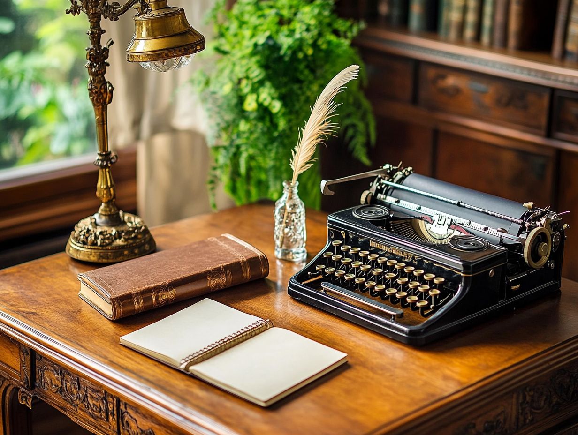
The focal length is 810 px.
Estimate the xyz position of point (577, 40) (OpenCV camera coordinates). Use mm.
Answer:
(966, -593, 2721)

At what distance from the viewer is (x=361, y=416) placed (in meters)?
1.37

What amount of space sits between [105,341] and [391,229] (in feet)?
2.26

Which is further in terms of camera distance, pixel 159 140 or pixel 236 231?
pixel 159 140

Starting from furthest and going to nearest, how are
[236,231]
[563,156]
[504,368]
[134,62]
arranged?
1. [563,156]
2. [236,231]
3. [134,62]
4. [504,368]

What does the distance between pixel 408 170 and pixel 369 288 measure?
34 cm

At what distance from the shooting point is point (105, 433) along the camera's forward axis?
1.63m

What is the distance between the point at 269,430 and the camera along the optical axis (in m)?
1.33

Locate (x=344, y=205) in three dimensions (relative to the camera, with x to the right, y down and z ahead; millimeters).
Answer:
(243, -55, 3584)

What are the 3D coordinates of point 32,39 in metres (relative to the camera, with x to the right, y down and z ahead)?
(-0.91, -0.63, 2.87)

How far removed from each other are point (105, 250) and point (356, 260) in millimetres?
636

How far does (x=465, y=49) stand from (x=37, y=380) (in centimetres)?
193

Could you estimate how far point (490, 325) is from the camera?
1690mm

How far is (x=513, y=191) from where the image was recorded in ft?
9.75

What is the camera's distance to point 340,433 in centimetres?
132

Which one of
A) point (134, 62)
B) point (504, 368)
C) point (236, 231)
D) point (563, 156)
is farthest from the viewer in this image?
point (563, 156)

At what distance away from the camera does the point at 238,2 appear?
2.75 meters

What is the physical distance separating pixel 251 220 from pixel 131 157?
1.04 metres

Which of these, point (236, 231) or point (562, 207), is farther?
point (562, 207)

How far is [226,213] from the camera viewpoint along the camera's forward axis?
2371mm

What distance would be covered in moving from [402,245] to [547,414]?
448 millimetres

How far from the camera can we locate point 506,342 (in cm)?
162
